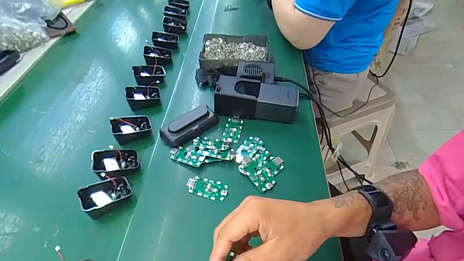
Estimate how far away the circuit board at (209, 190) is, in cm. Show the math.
Opposite edges: (187, 181), (227, 194)
Physical size ≈ 6.7 cm
Size in pixels = √((227 - 187)² + (194 - 181)²) = 42 px
Focal length ≈ 260 px
Distance from the camera = focal length × physical size / size in pixels = 260 × 6.7 / 42 = 41.5 cm
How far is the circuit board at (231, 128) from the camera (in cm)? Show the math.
Opposite edges: (236, 116), (229, 143)
Physical size ≈ 5.2 cm
Size in pixels = √((236 - 229)² + (143 - 116)²) = 28 px
Distance from the camera = focal length × physical size / size in pixels = 260 × 5.2 / 28 = 48.3 cm
